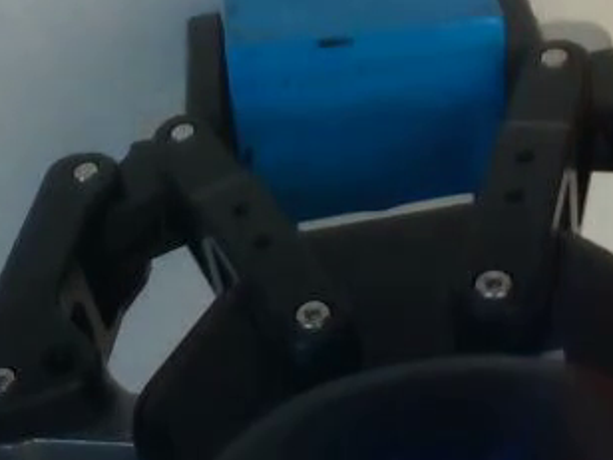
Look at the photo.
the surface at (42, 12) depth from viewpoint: 0.325 m.
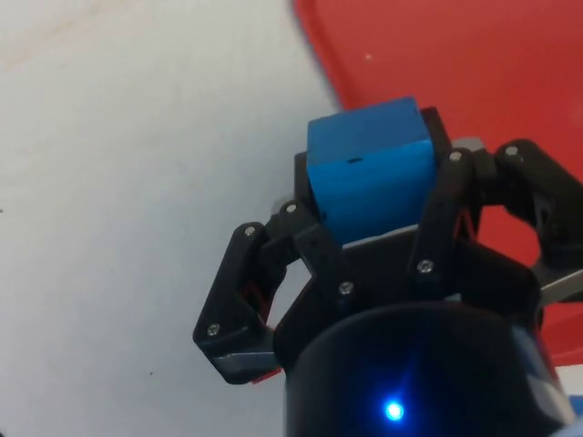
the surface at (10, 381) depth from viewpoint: 0.504 m.
